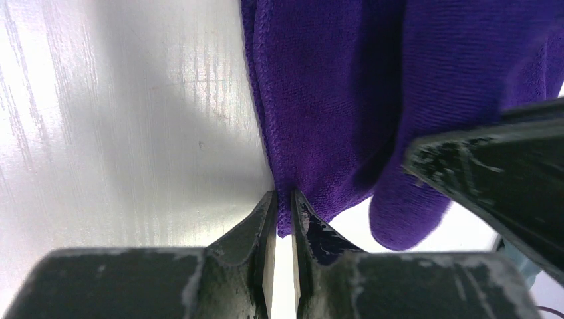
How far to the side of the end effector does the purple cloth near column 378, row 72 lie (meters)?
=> Right by 0.049 metres.
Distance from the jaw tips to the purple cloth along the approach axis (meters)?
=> 0.046 metres.
